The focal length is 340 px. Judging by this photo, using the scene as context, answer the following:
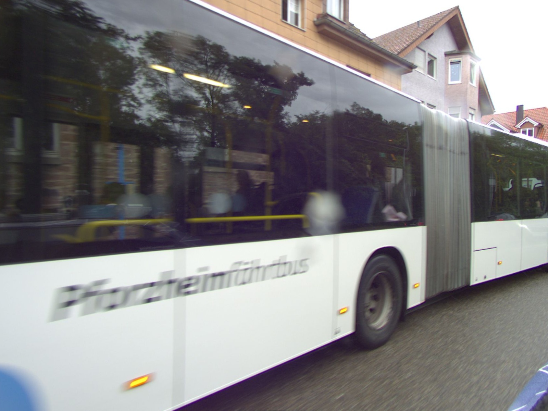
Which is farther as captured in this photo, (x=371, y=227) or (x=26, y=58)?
(x=371, y=227)

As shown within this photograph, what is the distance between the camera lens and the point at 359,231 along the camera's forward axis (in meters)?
3.21

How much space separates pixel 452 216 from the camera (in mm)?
4782

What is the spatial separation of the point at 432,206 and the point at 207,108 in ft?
10.1

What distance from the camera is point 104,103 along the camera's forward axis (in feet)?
11.8

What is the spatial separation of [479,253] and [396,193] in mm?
1992

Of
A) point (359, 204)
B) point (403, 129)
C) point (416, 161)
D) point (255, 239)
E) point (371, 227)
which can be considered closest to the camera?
point (371, 227)

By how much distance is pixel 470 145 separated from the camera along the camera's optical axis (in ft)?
16.6

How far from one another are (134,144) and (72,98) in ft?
3.06

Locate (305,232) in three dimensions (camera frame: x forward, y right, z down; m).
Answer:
(3.55, 0.33, 0.26)

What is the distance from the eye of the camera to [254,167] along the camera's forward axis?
5424 mm

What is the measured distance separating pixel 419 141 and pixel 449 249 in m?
1.49

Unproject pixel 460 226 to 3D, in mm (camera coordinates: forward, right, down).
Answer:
(4857, 2673, 290)

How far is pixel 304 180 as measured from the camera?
6118 mm

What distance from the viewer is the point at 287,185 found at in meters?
4.76

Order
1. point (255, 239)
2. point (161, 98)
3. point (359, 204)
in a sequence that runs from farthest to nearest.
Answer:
1. point (255, 239)
2. point (359, 204)
3. point (161, 98)

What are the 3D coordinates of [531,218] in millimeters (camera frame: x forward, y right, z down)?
(6402, 4891, 229)

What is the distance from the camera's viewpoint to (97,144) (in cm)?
398

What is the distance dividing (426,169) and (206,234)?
3060mm

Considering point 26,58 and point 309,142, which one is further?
point 309,142

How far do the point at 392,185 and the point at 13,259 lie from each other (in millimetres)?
4006

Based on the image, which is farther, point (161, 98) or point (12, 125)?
point (12, 125)

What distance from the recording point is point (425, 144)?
168 inches
